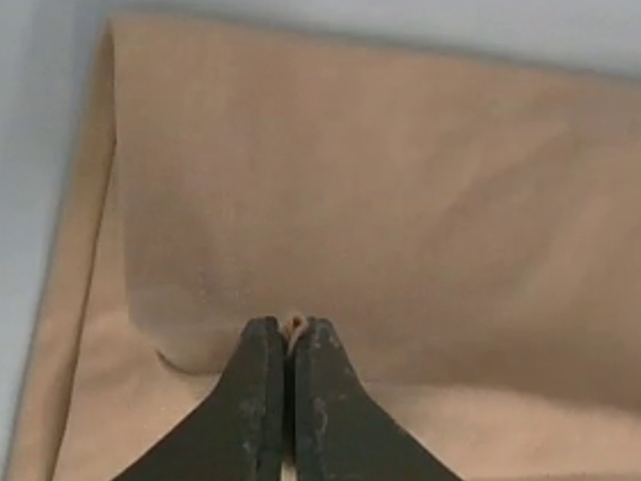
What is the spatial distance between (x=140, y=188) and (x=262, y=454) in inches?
4.71

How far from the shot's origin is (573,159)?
0.712 ft

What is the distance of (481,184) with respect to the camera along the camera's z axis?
0.21 meters

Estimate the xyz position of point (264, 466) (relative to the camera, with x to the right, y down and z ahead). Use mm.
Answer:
(-5, 22, 86)

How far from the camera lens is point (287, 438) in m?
0.10

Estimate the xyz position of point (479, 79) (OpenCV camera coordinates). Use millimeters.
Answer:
(37, -38, 210)

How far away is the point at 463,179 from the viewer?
0.693 ft

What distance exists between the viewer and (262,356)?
12.3 cm

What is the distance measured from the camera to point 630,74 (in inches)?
9.02

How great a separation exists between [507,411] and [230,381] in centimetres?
12.3

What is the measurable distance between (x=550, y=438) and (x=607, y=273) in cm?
4.3

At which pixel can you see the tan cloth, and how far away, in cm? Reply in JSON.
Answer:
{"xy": [545, 227], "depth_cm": 21.7}

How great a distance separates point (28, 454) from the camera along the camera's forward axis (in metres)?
0.21

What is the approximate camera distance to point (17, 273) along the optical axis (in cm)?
20.2

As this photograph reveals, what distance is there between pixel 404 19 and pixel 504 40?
27 millimetres
